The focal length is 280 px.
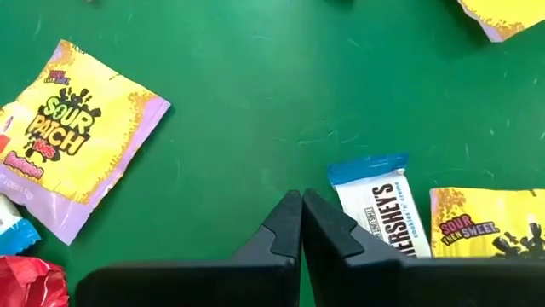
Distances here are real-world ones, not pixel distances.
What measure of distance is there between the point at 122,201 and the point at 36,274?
0.047m

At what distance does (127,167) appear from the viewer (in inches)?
5.65

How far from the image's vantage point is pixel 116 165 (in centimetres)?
14.2

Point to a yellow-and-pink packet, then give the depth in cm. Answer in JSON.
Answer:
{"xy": [72, 136], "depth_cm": 14.6}

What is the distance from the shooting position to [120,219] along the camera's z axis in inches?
5.39

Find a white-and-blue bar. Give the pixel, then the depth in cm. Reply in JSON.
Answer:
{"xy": [381, 209], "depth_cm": 11.6}

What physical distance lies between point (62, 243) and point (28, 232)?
17mm

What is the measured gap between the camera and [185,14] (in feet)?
0.537

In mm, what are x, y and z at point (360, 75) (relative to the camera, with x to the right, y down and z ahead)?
(42, -40, 140)

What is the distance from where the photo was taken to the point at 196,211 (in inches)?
5.25

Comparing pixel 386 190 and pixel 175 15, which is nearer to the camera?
pixel 386 190

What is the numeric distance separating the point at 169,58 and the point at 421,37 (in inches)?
5.38

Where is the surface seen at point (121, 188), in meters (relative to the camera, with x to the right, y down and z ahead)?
(-0.080, 0.017, 0.141)

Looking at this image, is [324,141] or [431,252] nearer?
[431,252]

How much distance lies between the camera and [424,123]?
0.131 m

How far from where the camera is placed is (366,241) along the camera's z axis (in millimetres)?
66

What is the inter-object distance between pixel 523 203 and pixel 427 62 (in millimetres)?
75

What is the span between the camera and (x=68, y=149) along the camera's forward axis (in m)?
0.144

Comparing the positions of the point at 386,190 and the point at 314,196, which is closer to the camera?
the point at 314,196
